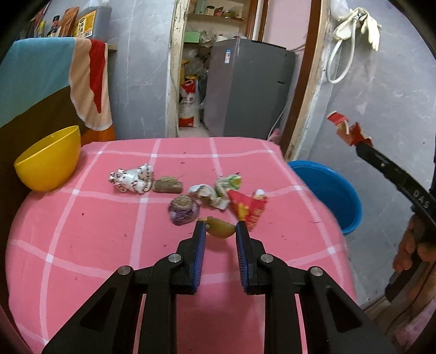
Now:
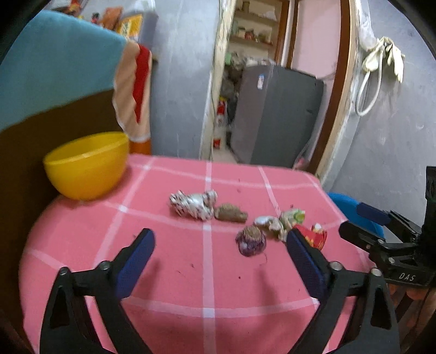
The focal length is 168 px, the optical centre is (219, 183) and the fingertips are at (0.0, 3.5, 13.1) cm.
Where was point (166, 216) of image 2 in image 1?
[109, 193]
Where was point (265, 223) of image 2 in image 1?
[196, 191]
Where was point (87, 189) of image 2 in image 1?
[47, 180]
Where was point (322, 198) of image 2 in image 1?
[276, 163]
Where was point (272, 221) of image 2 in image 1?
[202, 188]
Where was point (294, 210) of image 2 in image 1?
[230, 176]
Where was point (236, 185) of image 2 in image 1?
[181, 157]
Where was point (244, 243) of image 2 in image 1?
[173, 212]
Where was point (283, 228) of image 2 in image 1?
[215, 194]
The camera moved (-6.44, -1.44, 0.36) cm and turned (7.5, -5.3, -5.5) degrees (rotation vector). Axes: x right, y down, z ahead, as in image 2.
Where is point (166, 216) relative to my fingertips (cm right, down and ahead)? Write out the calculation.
In image 1: (109, 193)
Lens distortion: too large to triangulate
Estimated depth ≈ 19.2 cm
Right of the camera ≈ -6.3 cm
Down from the camera ≈ 4.0 cm
Offset = (right, down, depth) - fingertips = (-6.3, 4.0, 19.2) - (0.0, 3.5, 13.1) = (-6.3, 0.5, 6.1) cm
Between the fingers? no
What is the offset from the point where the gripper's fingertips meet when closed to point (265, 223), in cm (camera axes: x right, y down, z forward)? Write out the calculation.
In image 1: (196, 191)
Lens distortion: small
Corrected for the turn = (196, 191) rotated by (-7.5, 5.3, 5.5) degrees = (210, 212)
Parallax in x = 210 - 265 = -55 px
Pixels from centre = 210 - 219 = -9 px
Depth = (focal length * move right - pixels from centre * move ahead) / parallax = (168 * (-6.44) - (-9) * 0.36) / (-55) = (-1081.92 - (-3.24)) / (-55) = -1078.68 / (-55) = 19.6 cm
Right of the camera ≈ 5.7 cm
Down from the camera ≈ 4.9 cm
Offset = (right, down, depth) - fingertips = (5.7, 4.9, 19.6) - (0.0, 3.5, 13.1) = (5.7, 1.4, 6.5) cm
Between the fingers? no
